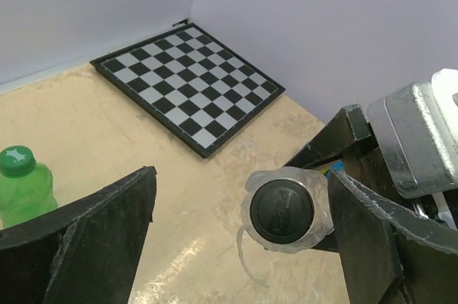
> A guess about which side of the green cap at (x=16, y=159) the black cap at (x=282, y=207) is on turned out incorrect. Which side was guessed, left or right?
left
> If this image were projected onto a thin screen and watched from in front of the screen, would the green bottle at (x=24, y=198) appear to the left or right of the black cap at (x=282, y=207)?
left
